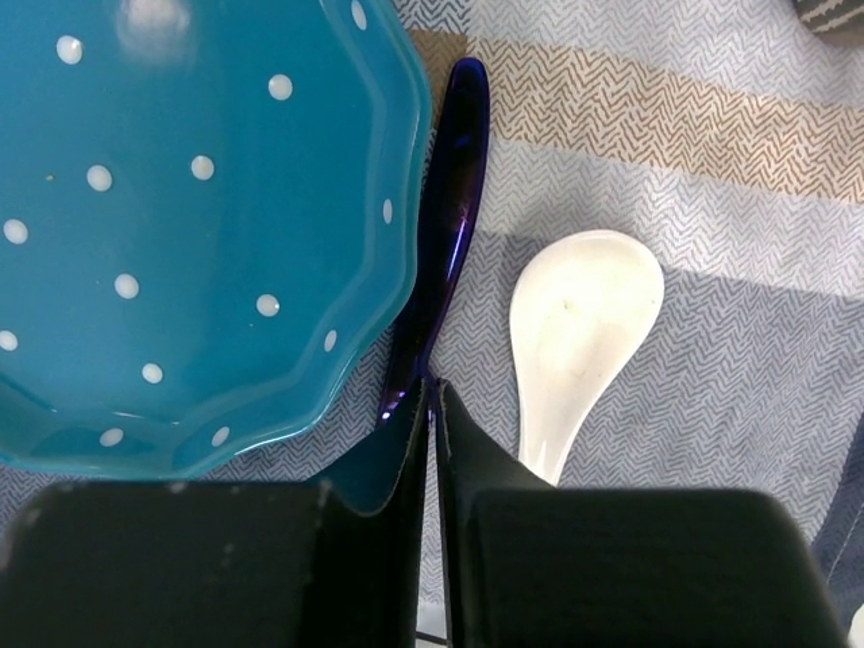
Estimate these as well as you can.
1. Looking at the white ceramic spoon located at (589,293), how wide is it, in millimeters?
39 mm.
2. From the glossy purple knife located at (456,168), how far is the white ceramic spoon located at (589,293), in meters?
0.053 m.
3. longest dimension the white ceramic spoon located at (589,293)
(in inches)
2.4 in.
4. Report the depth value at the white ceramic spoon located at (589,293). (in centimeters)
15.4 cm.
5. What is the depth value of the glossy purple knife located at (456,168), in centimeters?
14.6 cm.
